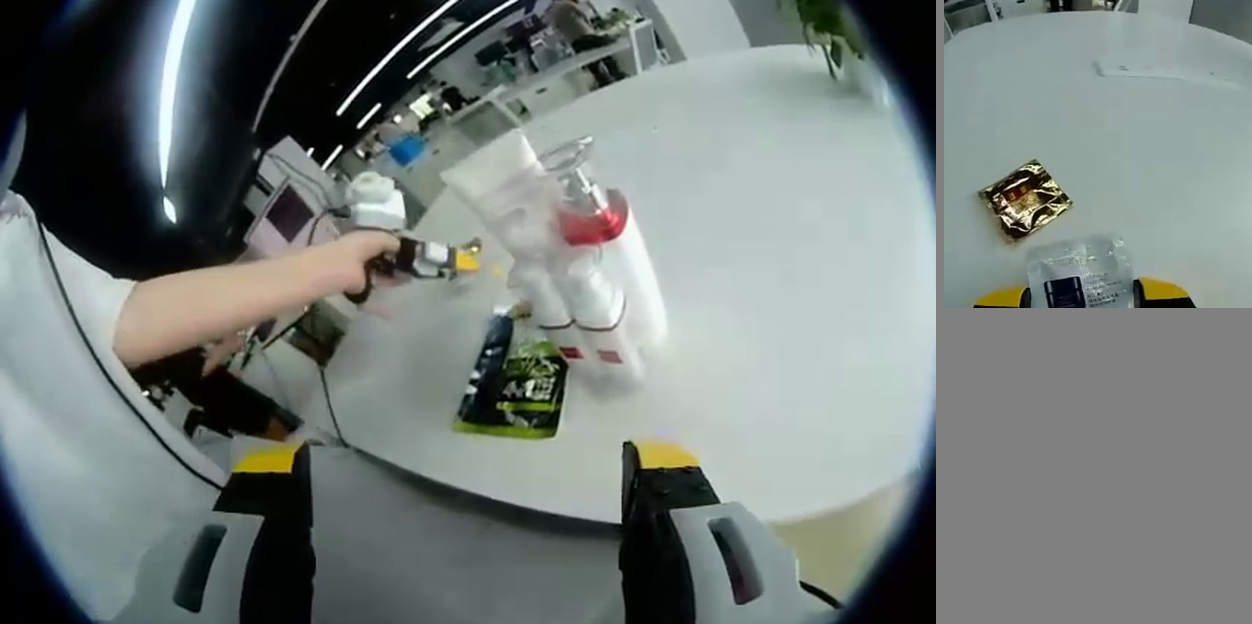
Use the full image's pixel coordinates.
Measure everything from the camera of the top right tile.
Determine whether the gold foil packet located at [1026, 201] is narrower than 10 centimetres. Yes.
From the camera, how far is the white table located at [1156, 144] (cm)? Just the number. 21.7
